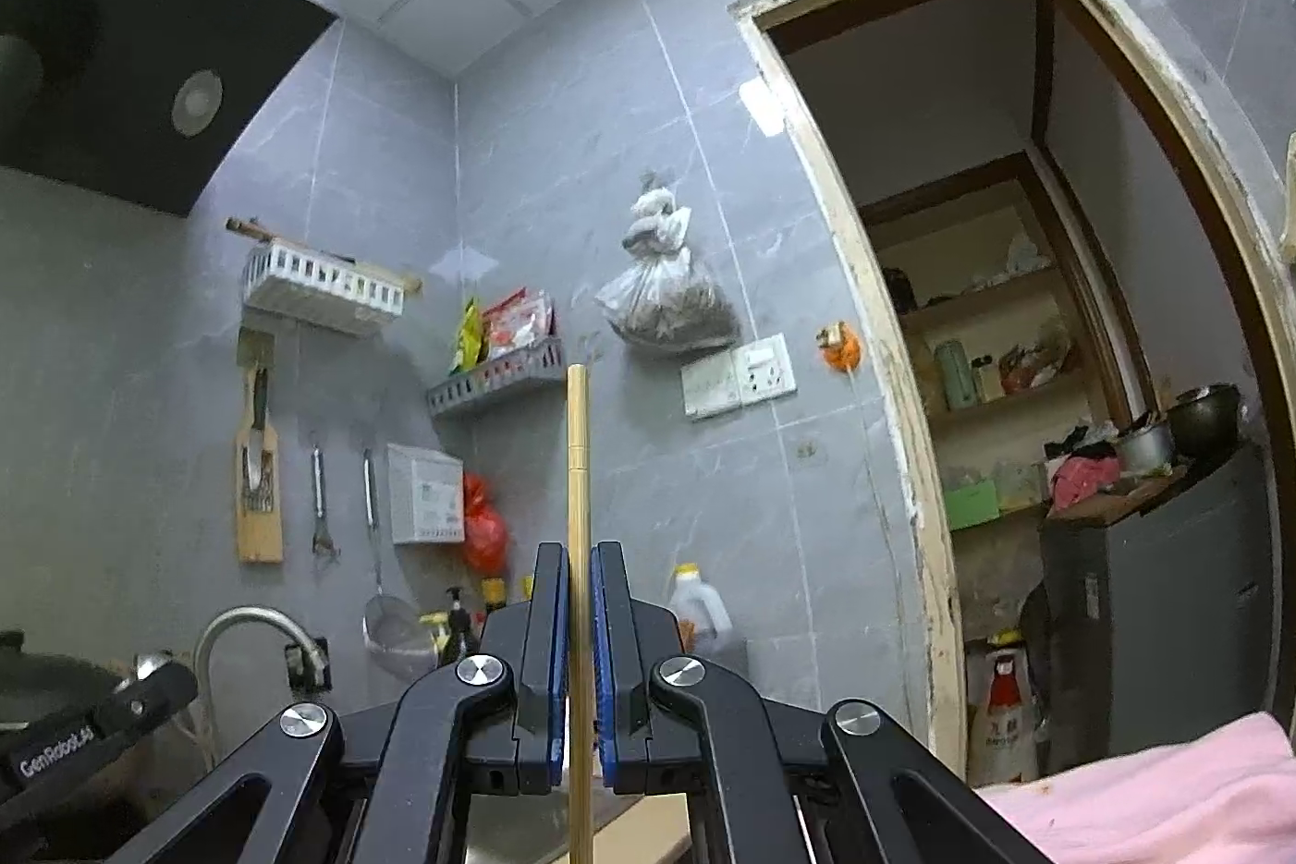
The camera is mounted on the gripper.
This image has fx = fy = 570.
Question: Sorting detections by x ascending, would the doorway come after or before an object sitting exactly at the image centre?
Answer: after

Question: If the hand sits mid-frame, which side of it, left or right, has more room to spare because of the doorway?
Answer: left

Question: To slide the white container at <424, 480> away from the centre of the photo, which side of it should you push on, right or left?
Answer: right

